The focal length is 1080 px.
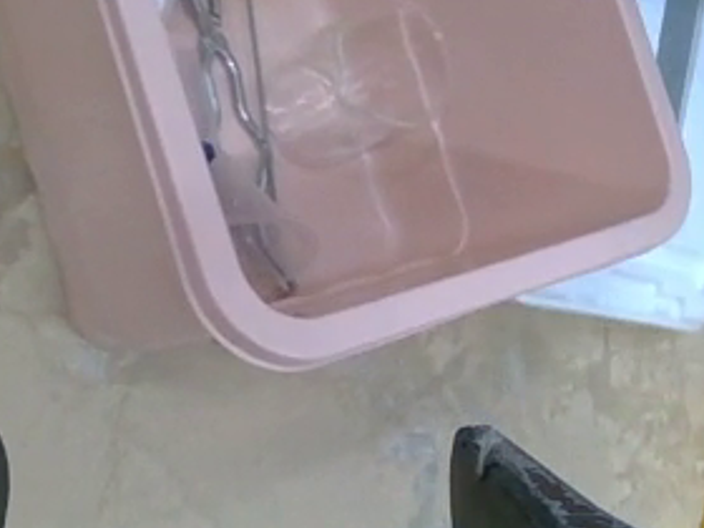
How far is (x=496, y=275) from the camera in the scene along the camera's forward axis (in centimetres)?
33.7

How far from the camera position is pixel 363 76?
19.71 inches

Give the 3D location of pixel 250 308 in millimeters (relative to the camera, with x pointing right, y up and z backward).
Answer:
(-27, -12, -283)

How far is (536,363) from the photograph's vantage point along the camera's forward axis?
54.5 cm

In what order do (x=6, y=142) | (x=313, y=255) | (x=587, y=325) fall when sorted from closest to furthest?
(x=6, y=142), (x=313, y=255), (x=587, y=325)

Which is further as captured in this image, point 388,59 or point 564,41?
point 388,59

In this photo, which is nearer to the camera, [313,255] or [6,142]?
[6,142]

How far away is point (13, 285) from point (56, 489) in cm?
7.6

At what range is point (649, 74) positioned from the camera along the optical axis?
40.8cm

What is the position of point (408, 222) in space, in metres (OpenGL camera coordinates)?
(0.025, 0.019, -0.503)

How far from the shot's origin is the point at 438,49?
47.6 centimetres

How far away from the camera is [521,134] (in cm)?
44.9

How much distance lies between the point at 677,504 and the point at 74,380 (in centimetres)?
34.5

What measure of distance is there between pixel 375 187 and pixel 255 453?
0.458ft

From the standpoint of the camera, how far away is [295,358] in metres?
0.29

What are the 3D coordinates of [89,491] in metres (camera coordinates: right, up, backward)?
(-0.098, -0.084, -0.394)

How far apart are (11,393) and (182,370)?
70 millimetres

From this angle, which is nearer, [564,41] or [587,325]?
[564,41]

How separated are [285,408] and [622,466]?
8.13 inches

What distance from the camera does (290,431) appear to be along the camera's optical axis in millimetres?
452

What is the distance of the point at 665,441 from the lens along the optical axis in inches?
23.23

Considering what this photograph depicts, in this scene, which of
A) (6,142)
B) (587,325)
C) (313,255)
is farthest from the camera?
(587,325)

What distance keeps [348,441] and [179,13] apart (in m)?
0.20
